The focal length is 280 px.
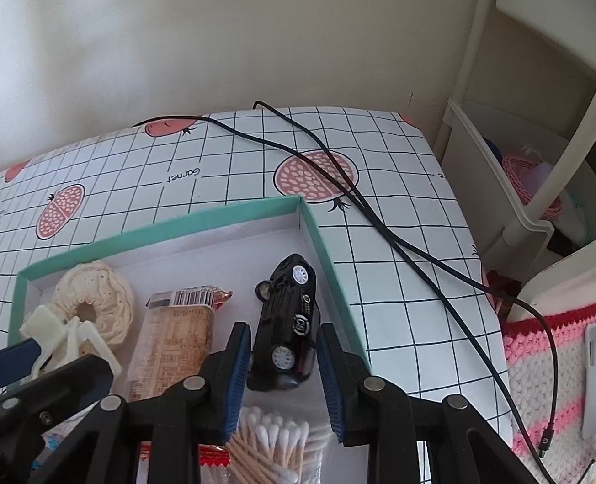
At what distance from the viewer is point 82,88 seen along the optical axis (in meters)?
0.260

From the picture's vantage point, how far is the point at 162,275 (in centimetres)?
16.7

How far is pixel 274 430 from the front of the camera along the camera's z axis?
10.5cm

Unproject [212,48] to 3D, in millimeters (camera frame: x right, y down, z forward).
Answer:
(-96, -230, 264)

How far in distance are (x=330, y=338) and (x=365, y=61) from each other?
32.3 centimetres

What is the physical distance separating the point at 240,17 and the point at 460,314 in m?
0.351

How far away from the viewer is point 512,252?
0.223 meters

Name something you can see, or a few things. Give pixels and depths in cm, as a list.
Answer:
- grid tablecloth (230,153): 23.8 cm
- teal box (341,305): 13.7 cm
- black toy car (287,327): 11.8 cm

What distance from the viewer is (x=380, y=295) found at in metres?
0.169

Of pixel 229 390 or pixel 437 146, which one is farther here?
pixel 437 146

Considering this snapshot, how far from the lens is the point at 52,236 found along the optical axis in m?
0.188

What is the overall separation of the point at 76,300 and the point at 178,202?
0.110m

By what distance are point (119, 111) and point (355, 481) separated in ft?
1.516

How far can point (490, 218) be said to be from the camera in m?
0.253

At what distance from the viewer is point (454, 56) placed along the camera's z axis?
0.849 ft

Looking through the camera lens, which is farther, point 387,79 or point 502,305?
point 387,79

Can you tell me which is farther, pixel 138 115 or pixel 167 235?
pixel 138 115

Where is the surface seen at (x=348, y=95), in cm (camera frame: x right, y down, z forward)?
(6.6, -18.9, 32.6)
